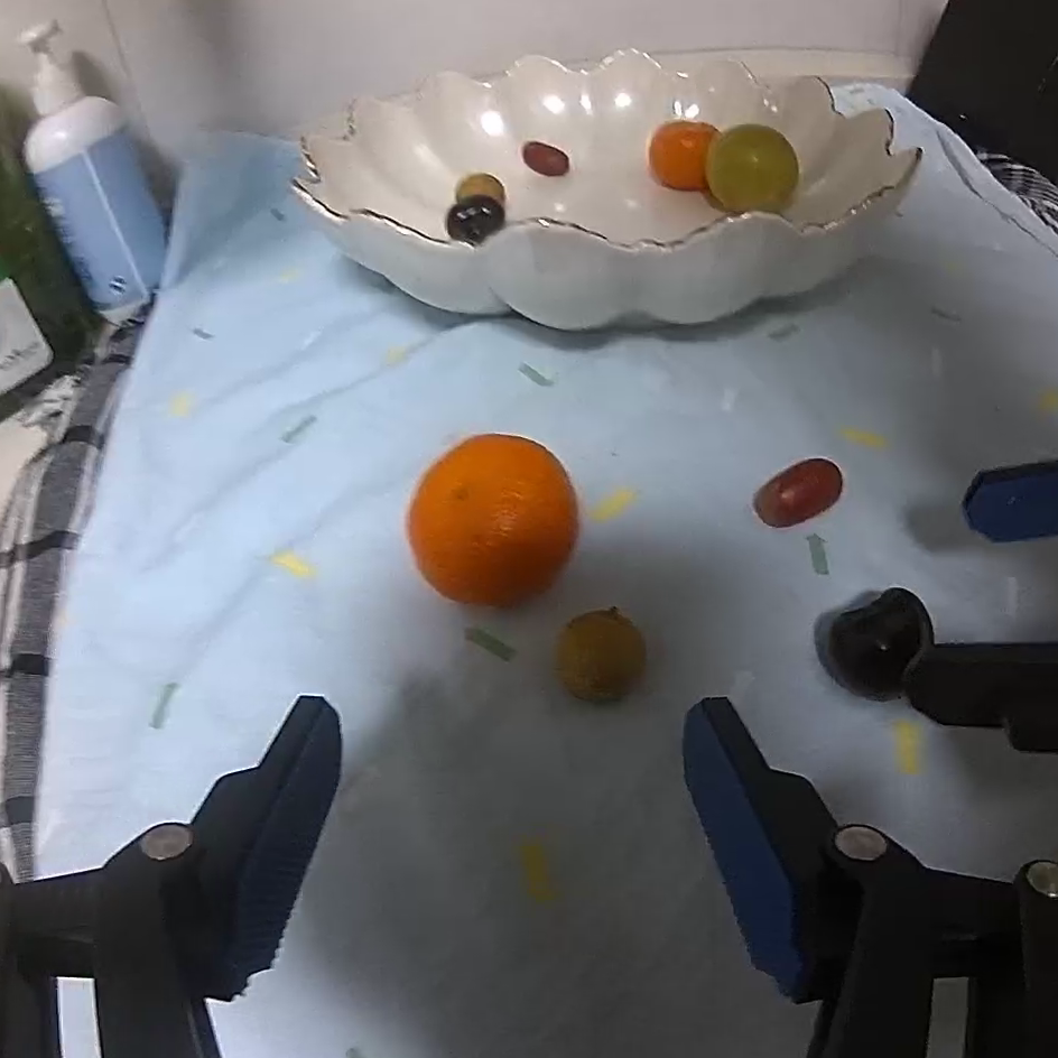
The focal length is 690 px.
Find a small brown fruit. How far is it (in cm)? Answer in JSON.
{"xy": [601, 656], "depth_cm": 15.8}
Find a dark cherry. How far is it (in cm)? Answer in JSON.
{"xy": [876, 643], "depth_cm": 14.4}
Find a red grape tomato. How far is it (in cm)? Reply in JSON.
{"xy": [797, 492], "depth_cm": 18.8}
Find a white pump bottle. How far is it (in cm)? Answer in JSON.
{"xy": [86, 185], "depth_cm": 27.1}
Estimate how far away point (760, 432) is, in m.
0.217
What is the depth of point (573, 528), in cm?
18.2
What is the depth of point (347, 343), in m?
0.277
